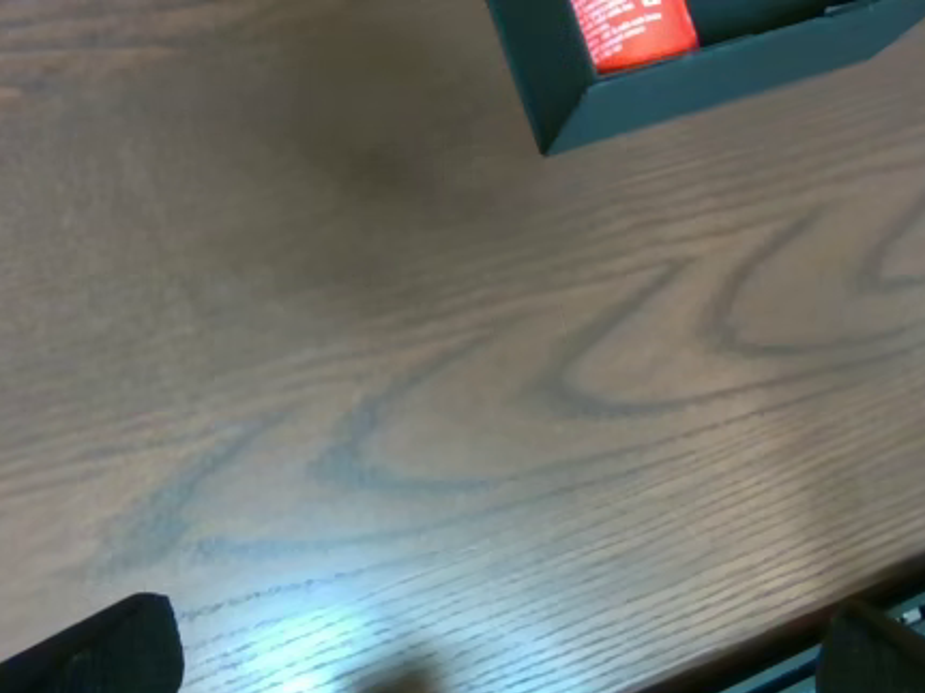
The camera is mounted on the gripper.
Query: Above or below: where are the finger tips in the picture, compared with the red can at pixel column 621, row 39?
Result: Below.
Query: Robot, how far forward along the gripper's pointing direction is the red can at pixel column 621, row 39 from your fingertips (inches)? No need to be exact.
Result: About 10in.
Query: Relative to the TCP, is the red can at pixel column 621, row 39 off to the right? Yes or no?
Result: Yes.
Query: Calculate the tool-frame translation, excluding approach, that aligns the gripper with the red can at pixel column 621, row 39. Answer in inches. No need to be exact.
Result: 2in to the right and 3in up.
